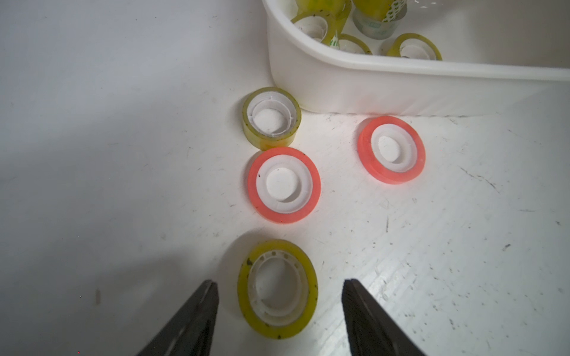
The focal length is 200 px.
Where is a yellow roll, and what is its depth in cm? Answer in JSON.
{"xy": [278, 323], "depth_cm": 10.6}
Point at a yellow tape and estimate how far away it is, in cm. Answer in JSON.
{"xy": [272, 246], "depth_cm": 11.7}
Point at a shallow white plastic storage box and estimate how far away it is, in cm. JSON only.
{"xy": [499, 42], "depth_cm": 19.7}
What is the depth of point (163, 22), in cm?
17.6
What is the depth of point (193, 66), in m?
0.167
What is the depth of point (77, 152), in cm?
13.5
